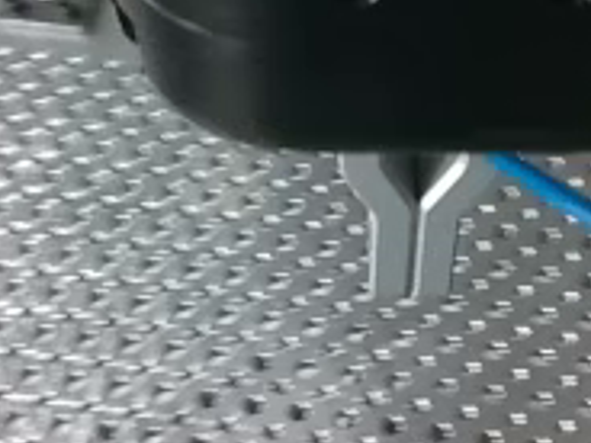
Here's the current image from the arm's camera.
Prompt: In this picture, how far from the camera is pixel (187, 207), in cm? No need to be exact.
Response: Around 47 cm.

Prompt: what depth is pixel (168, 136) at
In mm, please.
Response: Around 491 mm.

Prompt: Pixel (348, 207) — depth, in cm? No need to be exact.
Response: Around 46 cm.

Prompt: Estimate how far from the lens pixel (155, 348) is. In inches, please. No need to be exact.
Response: Around 17 in.

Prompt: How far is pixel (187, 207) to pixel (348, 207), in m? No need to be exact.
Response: Around 0.08 m.

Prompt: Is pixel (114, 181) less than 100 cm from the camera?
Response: Yes.

